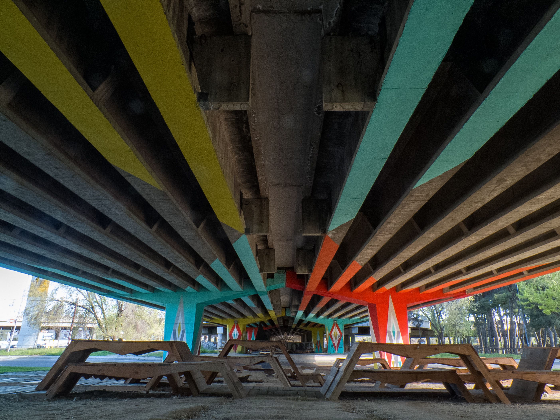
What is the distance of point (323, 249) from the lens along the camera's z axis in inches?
424

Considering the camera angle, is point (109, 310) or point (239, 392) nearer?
point (239, 392)

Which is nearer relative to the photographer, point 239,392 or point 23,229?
point 239,392

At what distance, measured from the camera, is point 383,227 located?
8.82 metres

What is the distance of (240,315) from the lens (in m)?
41.8

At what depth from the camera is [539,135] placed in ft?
15.7

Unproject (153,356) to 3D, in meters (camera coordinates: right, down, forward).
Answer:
(-13.24, 15.32, 34.75)

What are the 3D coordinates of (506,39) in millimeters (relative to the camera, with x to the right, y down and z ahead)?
(2583, -1950, 3787)

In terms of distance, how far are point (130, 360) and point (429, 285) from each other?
17684 millimetres

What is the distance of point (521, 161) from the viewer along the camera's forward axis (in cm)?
541

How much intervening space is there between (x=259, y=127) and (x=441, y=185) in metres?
3.89

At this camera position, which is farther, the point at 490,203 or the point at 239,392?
the point at 490,203

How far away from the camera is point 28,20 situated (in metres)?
3.02

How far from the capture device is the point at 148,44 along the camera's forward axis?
3287mm

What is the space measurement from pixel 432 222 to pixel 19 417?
8703 millimetres

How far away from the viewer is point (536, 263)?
494 inches

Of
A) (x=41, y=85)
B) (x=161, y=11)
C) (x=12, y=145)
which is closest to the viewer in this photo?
(x=161, y=11)

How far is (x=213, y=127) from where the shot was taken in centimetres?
514

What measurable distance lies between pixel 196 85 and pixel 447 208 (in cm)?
620

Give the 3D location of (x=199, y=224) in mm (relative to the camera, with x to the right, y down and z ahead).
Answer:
(-2289, 409, 9391)

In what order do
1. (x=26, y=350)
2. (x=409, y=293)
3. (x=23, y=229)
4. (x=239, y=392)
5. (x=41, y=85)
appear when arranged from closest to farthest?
(x=41, y=85)
(x=239, y=392)
(x=23, y=229)
(x=409, y=293)
(x=26, y=350)

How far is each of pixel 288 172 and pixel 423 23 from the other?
482cm

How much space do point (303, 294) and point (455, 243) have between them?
13.0 m
